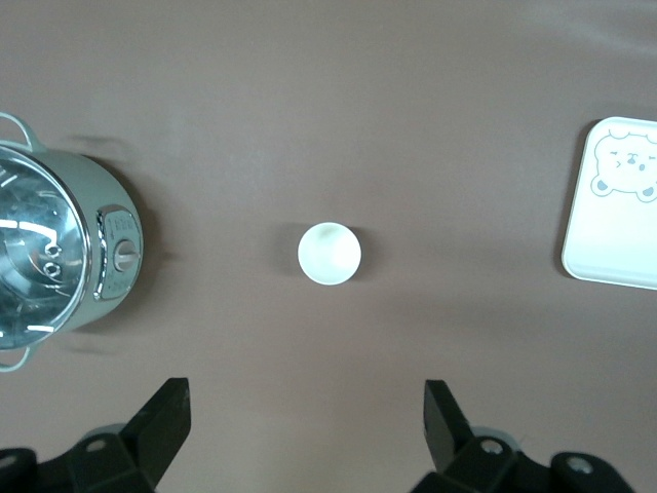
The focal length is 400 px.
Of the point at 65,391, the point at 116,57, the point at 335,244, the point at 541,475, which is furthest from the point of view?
the point at 65,391

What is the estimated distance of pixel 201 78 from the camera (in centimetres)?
55.0

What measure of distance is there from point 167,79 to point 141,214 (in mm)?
194

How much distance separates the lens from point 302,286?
580mm

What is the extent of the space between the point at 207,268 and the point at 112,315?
16.8cm

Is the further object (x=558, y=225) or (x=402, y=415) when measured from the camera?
(x=402, y=415)

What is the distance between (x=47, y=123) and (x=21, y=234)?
169 millimetres

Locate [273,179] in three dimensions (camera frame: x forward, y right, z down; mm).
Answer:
(563, -82, -101)

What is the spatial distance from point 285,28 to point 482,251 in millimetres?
410

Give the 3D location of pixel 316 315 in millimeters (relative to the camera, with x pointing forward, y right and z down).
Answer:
(585, -22, 95)

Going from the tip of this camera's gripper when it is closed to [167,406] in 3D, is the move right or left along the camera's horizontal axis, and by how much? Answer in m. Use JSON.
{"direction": "left", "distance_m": 0.043}

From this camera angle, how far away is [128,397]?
615 mm

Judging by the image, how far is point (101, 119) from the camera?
0.564 meters

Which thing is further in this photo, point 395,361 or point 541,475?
point 395,361

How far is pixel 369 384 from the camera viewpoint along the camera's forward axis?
594 millimetres

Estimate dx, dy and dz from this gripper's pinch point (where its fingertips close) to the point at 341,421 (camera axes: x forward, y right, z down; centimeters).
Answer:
(43.9, 2.5, 19.7)

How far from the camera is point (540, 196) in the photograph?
0.549 meters

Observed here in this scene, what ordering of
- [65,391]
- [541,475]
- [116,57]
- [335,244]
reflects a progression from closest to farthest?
[541,475] → [335,244] → [116,57] → [65,391]

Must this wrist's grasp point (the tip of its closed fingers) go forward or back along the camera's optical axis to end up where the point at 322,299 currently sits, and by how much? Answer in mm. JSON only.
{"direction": "forward", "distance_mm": 417}

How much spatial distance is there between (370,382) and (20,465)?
535 millimetres

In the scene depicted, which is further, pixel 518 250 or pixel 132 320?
pixel 132 320

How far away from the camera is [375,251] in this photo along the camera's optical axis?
56.9 cm

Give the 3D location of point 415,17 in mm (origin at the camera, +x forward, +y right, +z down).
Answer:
(528, 112, -311)

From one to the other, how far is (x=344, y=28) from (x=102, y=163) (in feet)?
1.287

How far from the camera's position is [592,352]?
57.3cm

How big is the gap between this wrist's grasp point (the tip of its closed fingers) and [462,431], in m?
0.070

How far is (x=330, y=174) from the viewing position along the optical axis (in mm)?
559
